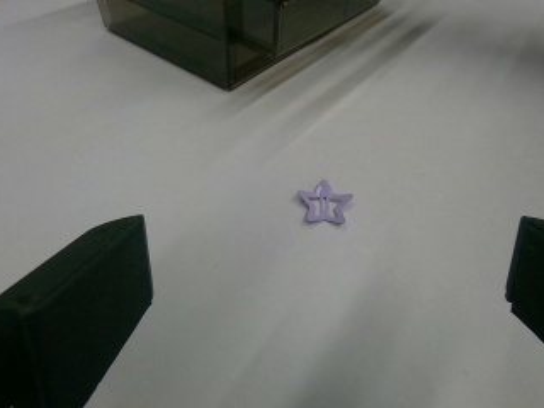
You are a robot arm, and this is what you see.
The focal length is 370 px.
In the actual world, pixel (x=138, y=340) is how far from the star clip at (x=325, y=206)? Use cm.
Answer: Around 10.6 cm.
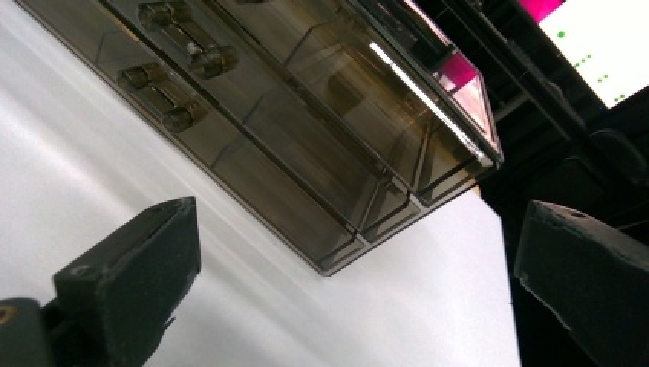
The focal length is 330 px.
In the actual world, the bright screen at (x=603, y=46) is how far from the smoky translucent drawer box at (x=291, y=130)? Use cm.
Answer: Around 167.4 cm.
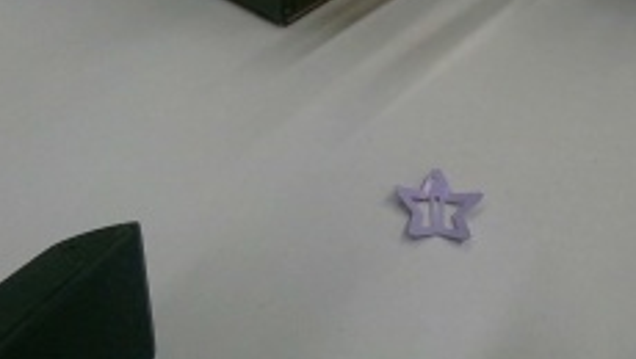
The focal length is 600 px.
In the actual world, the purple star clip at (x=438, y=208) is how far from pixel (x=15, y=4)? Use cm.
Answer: Around 19.8 cm.
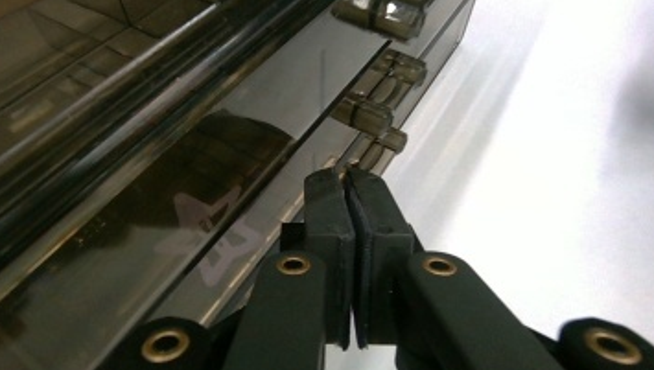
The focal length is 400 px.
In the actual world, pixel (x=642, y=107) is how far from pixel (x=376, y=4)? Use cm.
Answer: Around 18.6 cm.
